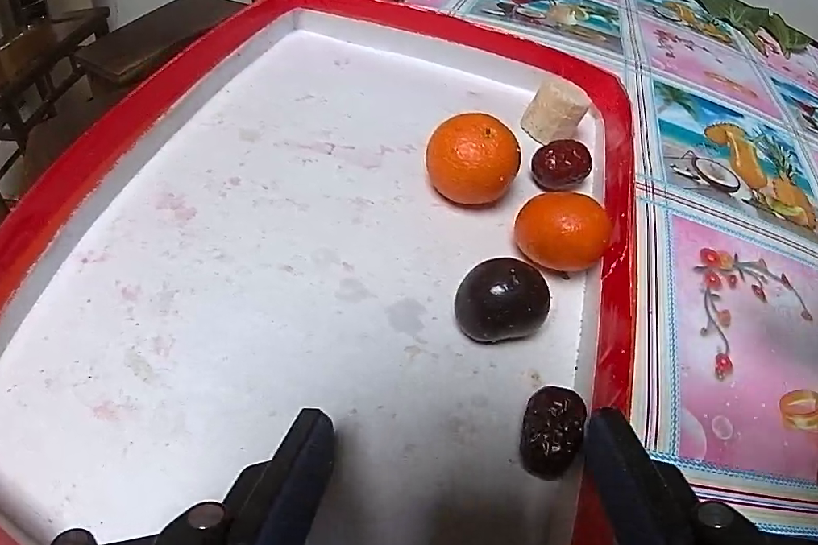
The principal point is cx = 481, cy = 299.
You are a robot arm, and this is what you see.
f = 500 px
in camera coordinates (x right, y up, z forward), what is the position of the pale chunk? use centimeters.
=> (4.5, 8.5, 22.3)
